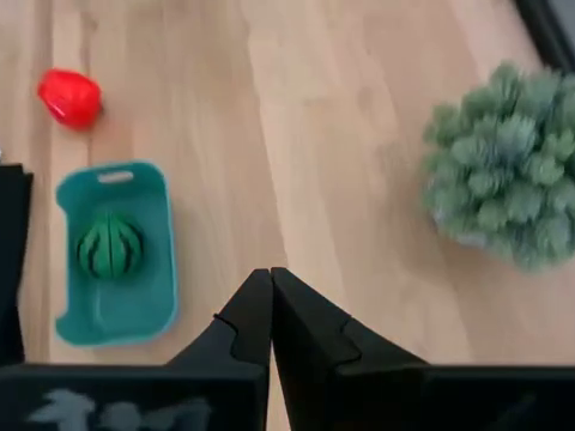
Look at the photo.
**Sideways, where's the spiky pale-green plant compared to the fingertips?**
Right 17.5 cm.

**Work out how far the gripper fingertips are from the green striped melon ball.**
24.5 cm.

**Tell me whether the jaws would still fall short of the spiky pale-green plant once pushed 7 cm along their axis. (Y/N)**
Y.

